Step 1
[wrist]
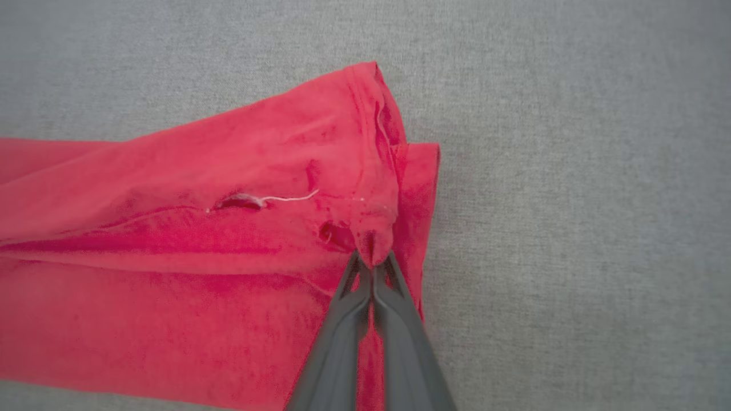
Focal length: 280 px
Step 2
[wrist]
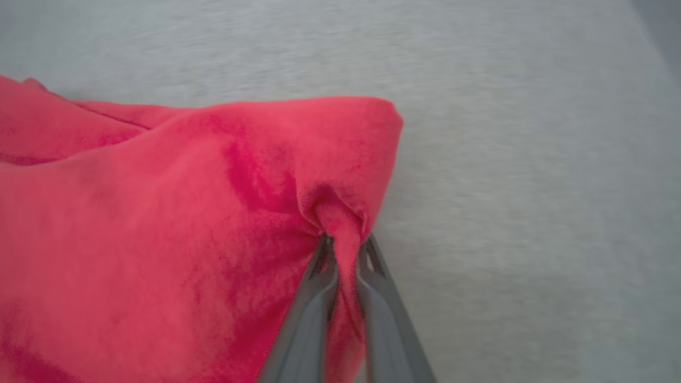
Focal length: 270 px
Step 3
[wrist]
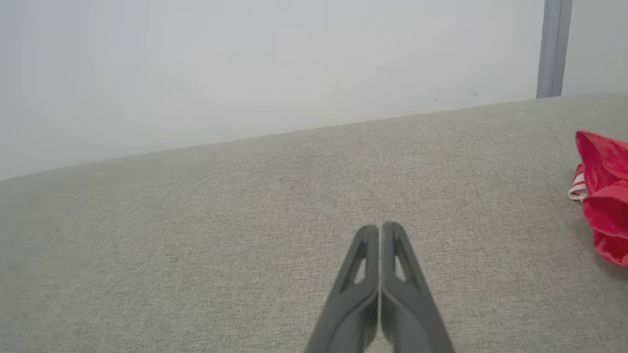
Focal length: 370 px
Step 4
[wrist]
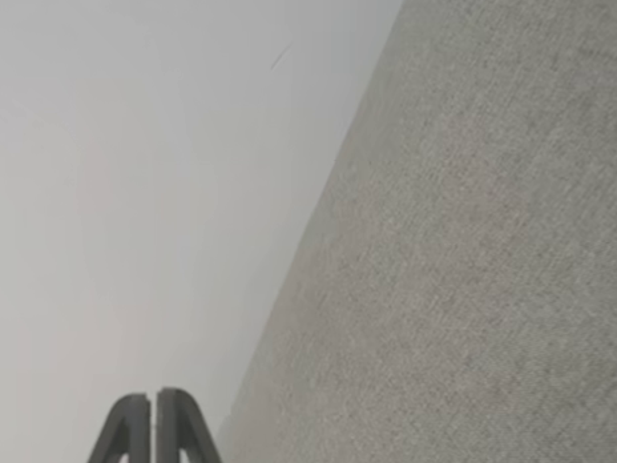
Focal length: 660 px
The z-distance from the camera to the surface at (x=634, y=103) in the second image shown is 14.1 centimetres.
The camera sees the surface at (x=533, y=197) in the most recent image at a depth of 24.2 centimetres.
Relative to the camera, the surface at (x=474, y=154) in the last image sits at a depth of 28.1 centimetres.
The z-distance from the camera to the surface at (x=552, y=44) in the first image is 15.2 centimetres.
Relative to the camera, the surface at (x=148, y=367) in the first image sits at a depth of 12.5 centimetres.
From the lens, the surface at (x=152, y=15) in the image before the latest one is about 59.4 centimetres away.
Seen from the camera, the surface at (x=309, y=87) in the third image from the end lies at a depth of 16.1 centimetres.
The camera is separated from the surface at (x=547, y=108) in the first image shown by 14.1 centimetres.
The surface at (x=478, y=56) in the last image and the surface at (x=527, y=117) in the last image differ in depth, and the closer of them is the surface at (x=527, y=117) in the last image.
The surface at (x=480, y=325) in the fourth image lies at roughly 25.0 centimetres from the camera.
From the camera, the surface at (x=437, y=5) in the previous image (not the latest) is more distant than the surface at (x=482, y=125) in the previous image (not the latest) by 16.5 centimetres.
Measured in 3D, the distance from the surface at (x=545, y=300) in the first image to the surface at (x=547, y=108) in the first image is 9.4 centimetres.
